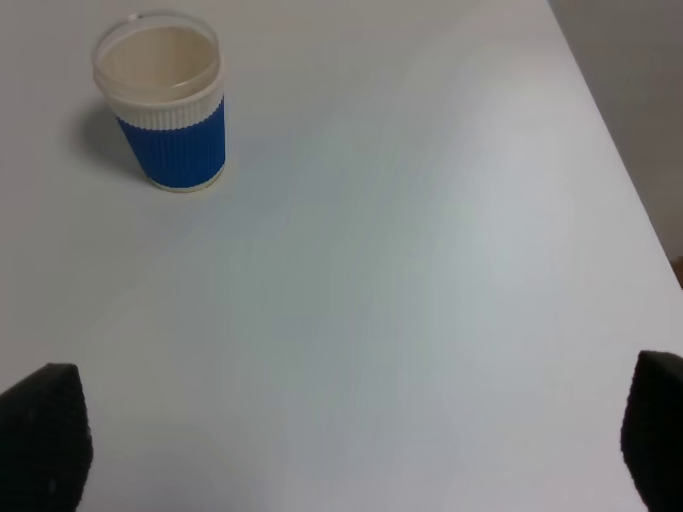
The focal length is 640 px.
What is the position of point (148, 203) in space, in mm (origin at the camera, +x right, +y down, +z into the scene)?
(-135, -41, 459)

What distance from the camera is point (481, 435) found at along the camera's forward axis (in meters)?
0.370

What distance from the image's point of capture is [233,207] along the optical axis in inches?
18.16

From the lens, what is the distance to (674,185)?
103.1 cm

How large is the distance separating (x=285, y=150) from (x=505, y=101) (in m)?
0.191

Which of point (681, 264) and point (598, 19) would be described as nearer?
point (598, 19)

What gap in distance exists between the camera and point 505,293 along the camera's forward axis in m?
0.428

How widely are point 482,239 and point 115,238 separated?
254 millimetres

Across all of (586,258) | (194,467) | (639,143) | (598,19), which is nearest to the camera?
(194,467)

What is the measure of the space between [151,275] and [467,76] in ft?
1.040

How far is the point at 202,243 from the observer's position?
0.441m

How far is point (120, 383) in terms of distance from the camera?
0.380m

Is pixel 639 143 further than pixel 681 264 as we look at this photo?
No

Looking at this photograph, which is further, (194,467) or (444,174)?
(444,174)

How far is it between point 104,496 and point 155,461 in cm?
3.0

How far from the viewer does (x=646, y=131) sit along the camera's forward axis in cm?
93.1

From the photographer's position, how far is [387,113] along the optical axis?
0.525 m

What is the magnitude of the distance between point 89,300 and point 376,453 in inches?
8.03

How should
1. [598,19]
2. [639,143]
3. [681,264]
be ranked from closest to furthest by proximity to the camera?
[598,19], [639,143], [681,264]

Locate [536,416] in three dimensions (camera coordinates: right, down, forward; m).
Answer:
(0.115, 0.091, 0.378)

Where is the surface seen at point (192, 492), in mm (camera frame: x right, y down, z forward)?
(-78, 124, 345)

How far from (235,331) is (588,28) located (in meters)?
0.607

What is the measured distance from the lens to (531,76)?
559 mm
